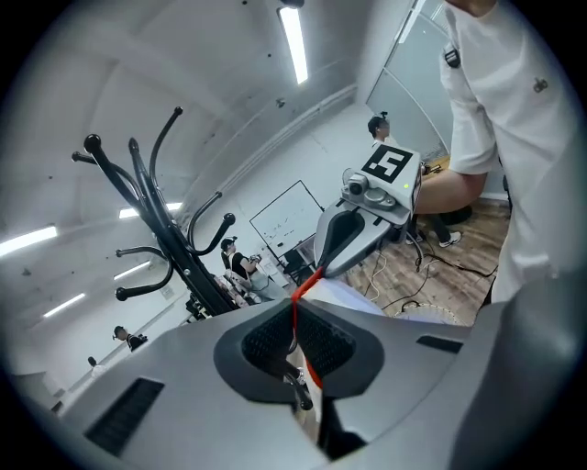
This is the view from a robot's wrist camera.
Question: Is the point at (202, 148) in front of the point at (401, 279), as seen from the camera?
Answer: no

Question: Nearer to camera: the point at (220, 267), or the point at (290, 106)? Answer in a sentence.
Answer: Out of the point at (220, 267) and the point at (290, 106), closest to the camera is the point at (290, 106).

Question: Is it the case that the point at (289, 357) is closer to the camera than the point at (401, 298)?
Answer: no

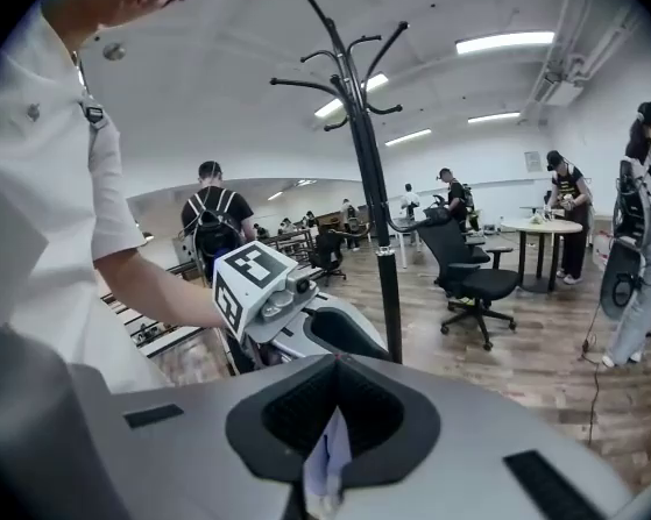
Question: Is the point at (457, 211) in front of the point at (450, 128), as seen from the camera?
Answer: yes

Question: Nearer to camera: the point at (278, 137), or the point at (331, 157)? Answer in a sentence.
Answer: Out of the point at (278, 137) and the point at (331, 157), closest to the camera is the point at (278, 137).

Question: Is it the case that the point at (334, 307) is closer to the camera than the point at (481, 156)?
Answer: yes

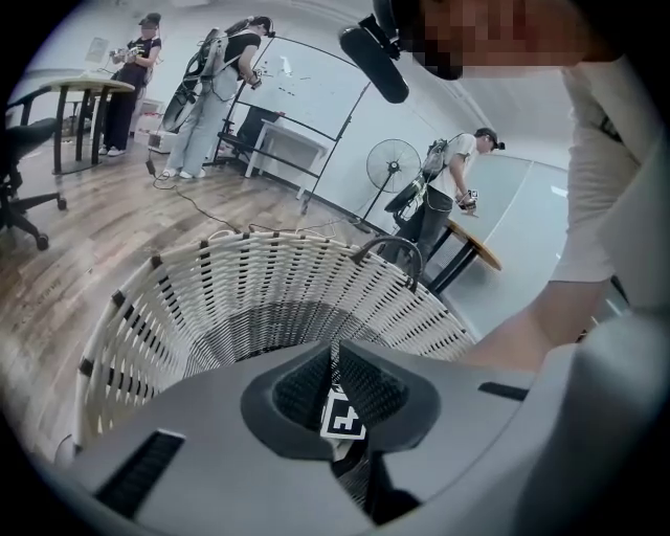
Question: Nearer to camera: the point at (361, 223), or the point at (383, 191)? Answer in a sentence.
Answer: Out of the point at (361, 223) and the point at (383, 191), closest to the camera is the point at (383, 191).

